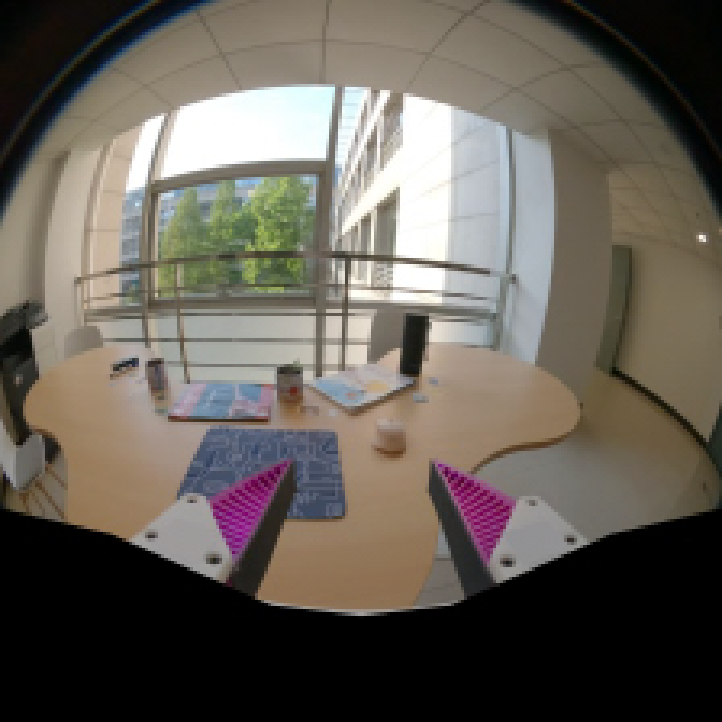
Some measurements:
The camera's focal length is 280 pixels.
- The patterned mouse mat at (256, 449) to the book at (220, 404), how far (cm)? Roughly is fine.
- 22cm
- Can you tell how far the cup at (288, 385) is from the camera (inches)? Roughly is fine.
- 28in
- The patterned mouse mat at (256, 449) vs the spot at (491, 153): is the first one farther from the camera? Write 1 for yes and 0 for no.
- 0
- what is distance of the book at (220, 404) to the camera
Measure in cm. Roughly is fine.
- 68cm
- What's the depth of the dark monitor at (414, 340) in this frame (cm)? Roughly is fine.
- 92cm
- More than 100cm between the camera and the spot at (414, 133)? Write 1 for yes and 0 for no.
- 1
